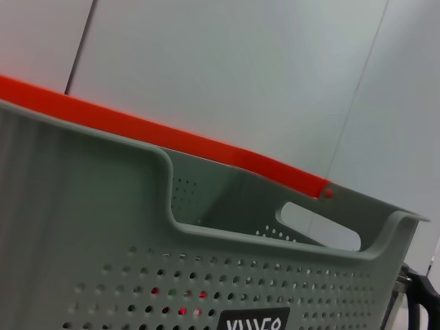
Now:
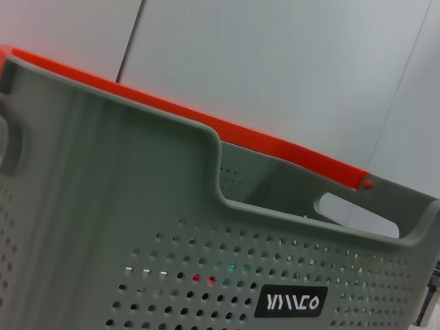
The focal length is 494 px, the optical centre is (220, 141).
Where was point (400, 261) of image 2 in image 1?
[362, 275]
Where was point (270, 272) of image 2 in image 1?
[229, 297]
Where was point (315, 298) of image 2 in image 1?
[277, 320]
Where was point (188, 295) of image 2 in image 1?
[141, 328]
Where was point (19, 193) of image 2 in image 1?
out of view
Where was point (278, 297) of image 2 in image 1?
[238, 322]
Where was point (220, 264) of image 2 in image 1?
[175, 292]
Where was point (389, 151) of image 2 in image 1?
[349, 156]
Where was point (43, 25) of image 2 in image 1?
out of view
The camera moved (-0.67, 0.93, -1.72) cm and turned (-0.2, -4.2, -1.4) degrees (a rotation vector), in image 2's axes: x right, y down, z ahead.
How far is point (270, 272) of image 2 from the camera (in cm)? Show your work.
Same point in image 1: (229, 297)
Lens distortion: small
Corrected for the turn = (229, 297) rotated by (0.2, 4.2, 1.4) degrees = (261, 296)
Disparity in y = 296 - 272 = 24 px
Pixels from centre = 296 - 141 = 155 px
Depth = (focal length × move down - pixels from centre × move ahead) / disparity = (494 × 0.93 - 155 × (-1.72)) / 24 = (459.42 - (-266.6)) / 24 = 726.02 / 24 = 30.3 cm
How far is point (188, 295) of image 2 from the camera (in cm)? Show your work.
Same point in image 1: (141, 328)
Lens distortion: small
Corrected for the turn = (141, 328) rotated by (0.2, 4.2, 1.4) degrees = (173, 323)
Disparity in y = 323 - 295 = 28 px
Pixels from centre = 323 - 141 = 182 px
Depth = (focal length × move down - pixels from centre × move ahead) / disparity = (494 × 0.93 - 182 × (-1.72)) / 28 = (459.42 - (-313.04)) / 28 = 772.46 / 28 = 27.6 cm
